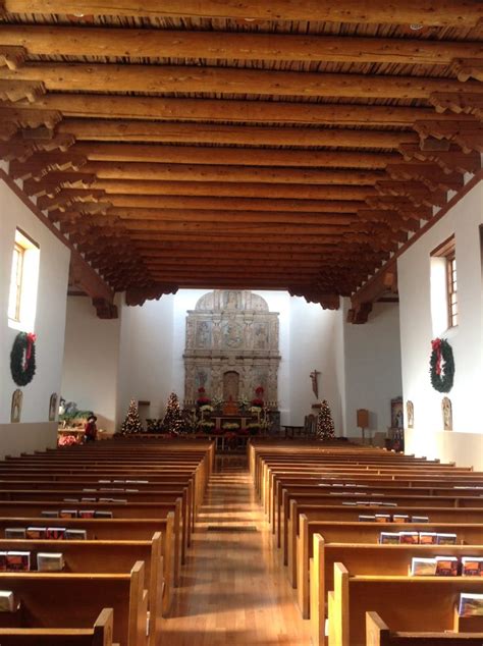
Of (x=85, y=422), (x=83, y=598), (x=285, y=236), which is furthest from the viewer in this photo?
(x=85, y=422)

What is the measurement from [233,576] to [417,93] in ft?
18.0

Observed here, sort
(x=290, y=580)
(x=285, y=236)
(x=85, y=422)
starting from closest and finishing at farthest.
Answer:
(x=290, y=580)
(x=285, y=236)
(x=85, y=422)

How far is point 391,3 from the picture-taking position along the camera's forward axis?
16.9 feet

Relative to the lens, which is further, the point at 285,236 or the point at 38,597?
the point at 285,236

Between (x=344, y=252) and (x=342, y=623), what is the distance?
36.7ft

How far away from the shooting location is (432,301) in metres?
10.0

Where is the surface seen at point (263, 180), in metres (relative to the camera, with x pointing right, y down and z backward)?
(0.35, -2.28, -9.09)

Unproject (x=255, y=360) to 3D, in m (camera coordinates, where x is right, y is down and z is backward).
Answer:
(0.58, 1.58, -24.05)

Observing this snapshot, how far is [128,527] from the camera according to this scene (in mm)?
3584

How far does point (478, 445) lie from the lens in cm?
799

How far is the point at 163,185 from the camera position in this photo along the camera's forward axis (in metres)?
9.68

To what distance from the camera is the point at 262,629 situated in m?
3.64

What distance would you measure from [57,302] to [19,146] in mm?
4125

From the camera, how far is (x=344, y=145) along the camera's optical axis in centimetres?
780

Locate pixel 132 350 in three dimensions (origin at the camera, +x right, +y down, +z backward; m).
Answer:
(-3.57, 0.89, -18.64)

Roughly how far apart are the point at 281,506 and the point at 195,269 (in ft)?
34.1

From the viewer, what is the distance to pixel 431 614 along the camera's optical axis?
7.78ft

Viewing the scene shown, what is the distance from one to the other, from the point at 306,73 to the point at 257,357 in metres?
18.1

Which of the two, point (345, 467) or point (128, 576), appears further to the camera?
point (345, 467)

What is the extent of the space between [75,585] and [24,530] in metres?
1.27

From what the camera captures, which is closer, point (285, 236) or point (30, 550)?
point (30, 550)

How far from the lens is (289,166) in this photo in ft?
29.7
